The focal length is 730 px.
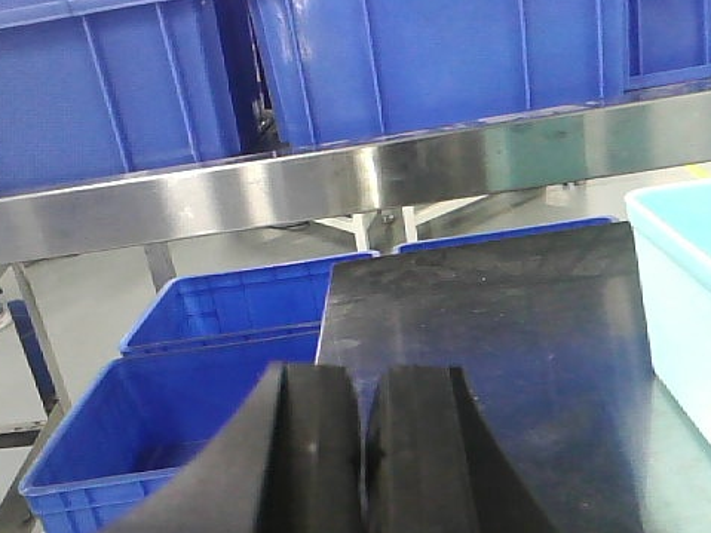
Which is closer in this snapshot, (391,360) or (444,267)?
(391,360)

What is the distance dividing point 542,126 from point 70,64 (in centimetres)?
41.6

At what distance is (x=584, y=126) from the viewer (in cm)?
60.8

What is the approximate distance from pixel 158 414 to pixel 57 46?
64.3 centimetres

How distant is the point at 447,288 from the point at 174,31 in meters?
0.328

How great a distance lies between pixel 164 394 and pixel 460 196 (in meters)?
0.669

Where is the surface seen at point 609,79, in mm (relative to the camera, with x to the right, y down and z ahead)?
(226, -167, 659)

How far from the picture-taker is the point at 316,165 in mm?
626

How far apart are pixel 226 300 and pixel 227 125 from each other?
81.2cm

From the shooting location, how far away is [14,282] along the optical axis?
1.411m

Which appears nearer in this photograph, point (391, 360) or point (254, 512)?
point (254, 512)

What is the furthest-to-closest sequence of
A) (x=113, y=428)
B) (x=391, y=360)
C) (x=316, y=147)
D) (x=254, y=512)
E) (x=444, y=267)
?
1. (x=113, y=428)
2. (x=316, y=147)
3. (x=444, y=267)
4. (x=391, y=360)
5. (x=254, y=512)

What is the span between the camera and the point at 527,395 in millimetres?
410

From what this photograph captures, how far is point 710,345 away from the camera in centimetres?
31.1

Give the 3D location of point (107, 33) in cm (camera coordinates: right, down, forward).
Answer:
(-21.8, -20.5, 64.1)

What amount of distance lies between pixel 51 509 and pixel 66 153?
15.96 inches

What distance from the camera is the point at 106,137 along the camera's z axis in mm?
675

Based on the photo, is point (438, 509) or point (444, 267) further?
point (444, 267)

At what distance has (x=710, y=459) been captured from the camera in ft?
1.113

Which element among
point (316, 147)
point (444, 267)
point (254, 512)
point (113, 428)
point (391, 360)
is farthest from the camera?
point (113, 428)

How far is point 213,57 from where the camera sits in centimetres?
66.2

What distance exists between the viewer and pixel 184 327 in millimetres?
1420

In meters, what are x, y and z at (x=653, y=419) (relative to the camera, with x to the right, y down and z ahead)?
(0.148, 0.076, 0.372)
